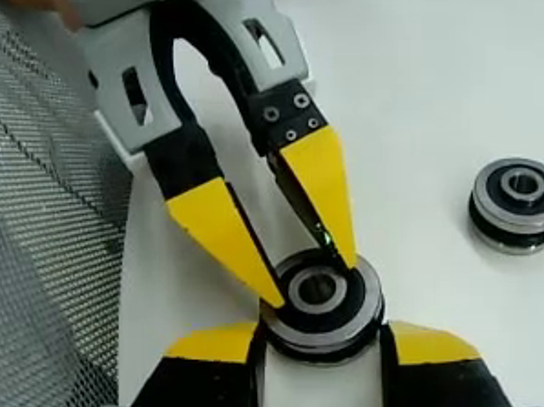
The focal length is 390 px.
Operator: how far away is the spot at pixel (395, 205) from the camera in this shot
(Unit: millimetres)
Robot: 171 millimetres.
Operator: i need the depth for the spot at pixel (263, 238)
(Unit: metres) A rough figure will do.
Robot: 0.18 metres.
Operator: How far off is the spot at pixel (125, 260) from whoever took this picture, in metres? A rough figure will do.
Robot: 0.19 metres.
